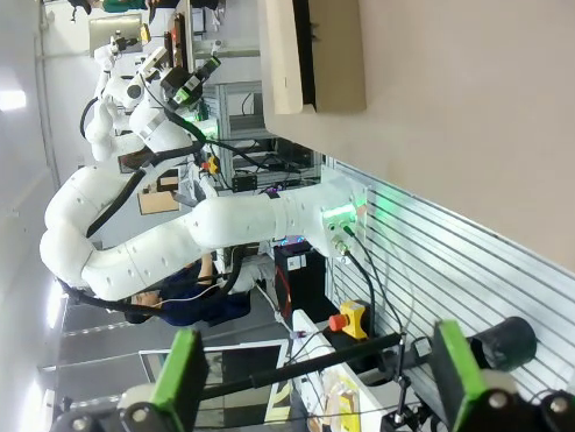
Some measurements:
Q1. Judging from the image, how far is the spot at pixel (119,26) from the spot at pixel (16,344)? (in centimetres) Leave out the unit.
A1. 369.8

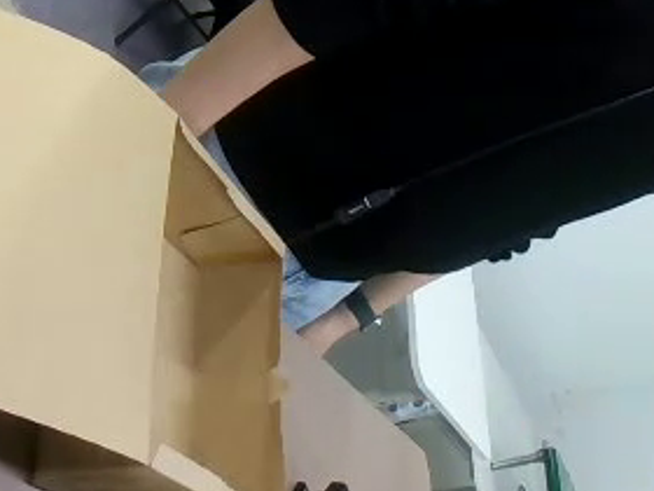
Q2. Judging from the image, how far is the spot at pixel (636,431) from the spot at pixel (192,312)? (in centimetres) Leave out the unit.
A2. 369.0

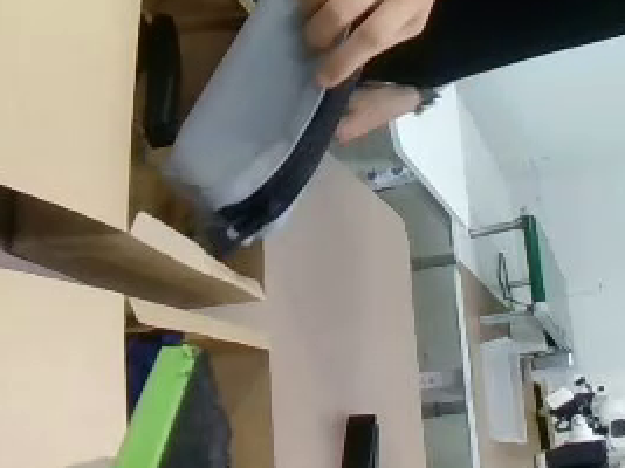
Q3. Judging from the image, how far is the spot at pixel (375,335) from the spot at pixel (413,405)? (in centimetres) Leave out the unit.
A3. 16.9

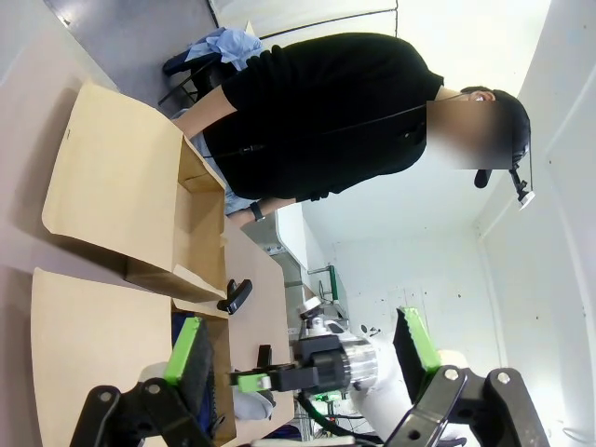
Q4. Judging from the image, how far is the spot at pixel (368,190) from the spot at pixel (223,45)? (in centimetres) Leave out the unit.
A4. 215.1

